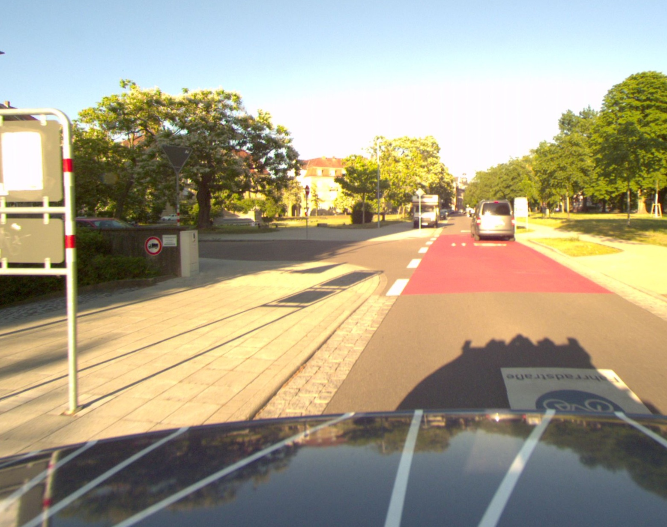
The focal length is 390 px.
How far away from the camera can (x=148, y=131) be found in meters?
29.3

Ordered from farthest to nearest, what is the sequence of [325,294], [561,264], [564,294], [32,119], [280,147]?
[32,119] → [280,147] → [561,264] → [325,294] → [564,294]

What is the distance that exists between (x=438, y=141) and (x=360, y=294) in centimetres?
6765

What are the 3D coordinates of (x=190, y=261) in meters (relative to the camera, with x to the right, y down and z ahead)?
(-3.14, -0.12, 10.01)

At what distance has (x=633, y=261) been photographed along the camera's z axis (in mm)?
9383

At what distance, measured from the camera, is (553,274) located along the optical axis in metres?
8.57

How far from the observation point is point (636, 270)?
823cm

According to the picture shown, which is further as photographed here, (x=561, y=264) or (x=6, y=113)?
(x=6, y=113)

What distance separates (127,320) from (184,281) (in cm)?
287

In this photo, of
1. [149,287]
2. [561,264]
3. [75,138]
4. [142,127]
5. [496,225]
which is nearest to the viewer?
[149,287]

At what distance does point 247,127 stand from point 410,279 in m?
22.9

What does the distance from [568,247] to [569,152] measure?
20.4 meters

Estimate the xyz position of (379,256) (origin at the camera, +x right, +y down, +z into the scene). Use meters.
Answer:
(1.66, -0.27, 13.58)

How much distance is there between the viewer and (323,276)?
9963 mm

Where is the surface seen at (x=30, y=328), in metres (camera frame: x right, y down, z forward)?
(-4.08, 0.84, 6.69)

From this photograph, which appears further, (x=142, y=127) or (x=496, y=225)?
(x=142, y=127)

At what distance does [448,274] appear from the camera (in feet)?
30.6

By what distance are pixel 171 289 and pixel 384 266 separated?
5048 mm

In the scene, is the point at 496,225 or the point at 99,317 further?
the point at 496,225

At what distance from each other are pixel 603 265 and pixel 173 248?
10.5 metres

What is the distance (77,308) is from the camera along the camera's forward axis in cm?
786

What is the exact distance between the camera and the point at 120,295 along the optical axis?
29.0ft

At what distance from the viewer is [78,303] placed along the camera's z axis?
850 centimetres
